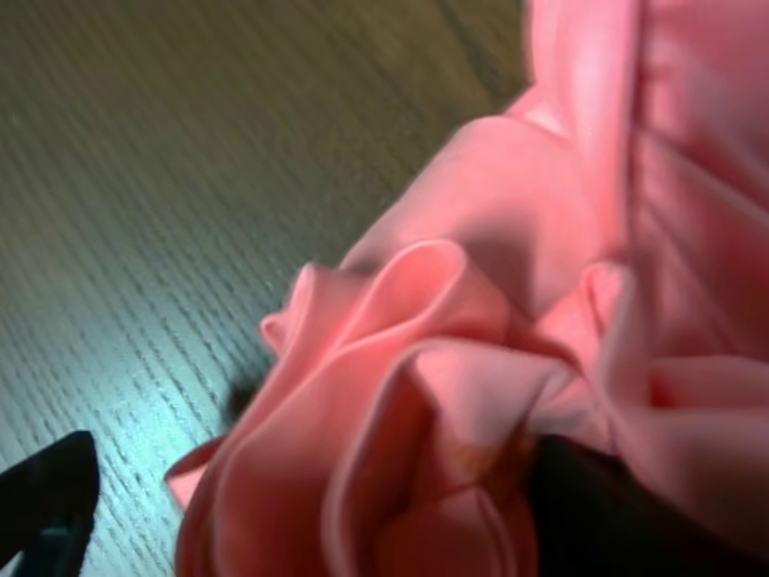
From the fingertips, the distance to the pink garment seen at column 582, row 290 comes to 5.6 centimetres.
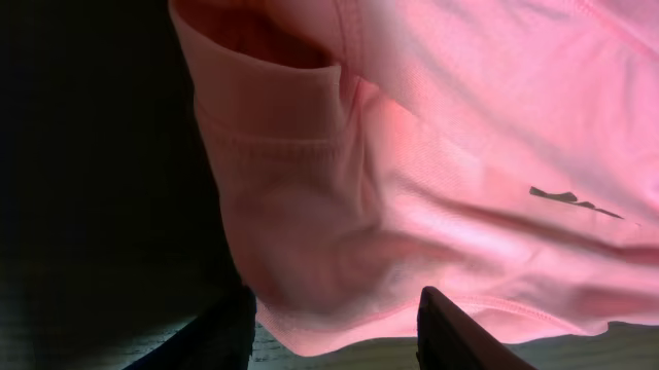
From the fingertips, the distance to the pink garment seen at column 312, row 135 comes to 4.8 centimetres.
